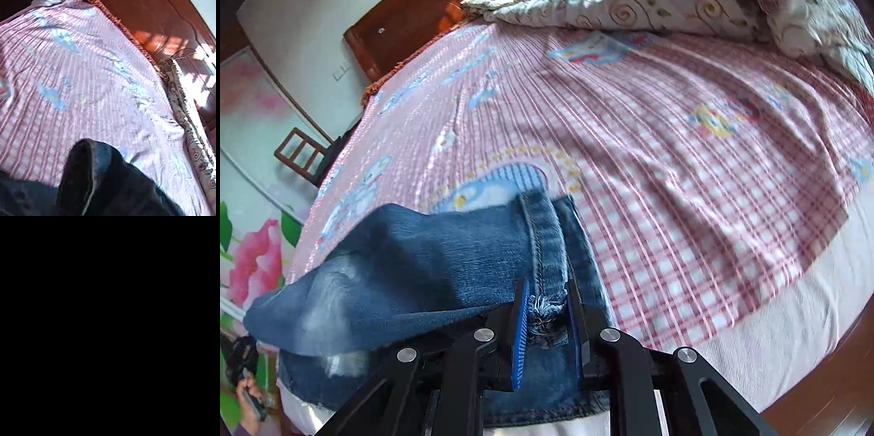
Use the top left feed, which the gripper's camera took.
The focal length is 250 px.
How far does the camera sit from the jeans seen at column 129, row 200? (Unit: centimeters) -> Maybe 12.6cm.
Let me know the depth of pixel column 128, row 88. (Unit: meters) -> Somewhere near 0.913m.
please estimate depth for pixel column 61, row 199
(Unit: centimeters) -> Maybe 11.1cm.
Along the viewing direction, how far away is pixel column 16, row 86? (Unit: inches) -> Somewhere near 12.4in.
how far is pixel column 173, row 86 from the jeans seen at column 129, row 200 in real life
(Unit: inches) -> It comes to 59.8in.
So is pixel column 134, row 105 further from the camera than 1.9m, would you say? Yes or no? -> no
